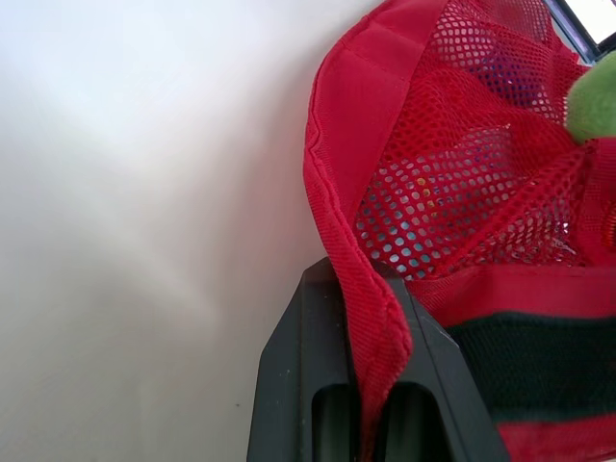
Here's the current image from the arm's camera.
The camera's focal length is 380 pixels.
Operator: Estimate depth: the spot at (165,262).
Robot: 0.082 meters
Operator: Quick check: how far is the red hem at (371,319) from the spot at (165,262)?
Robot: 0.047 meters
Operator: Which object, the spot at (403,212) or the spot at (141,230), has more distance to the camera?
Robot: the spot at (403,212)
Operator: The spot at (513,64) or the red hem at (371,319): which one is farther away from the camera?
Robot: the spot at (513,64)
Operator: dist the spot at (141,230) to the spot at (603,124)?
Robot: 0.151 meters
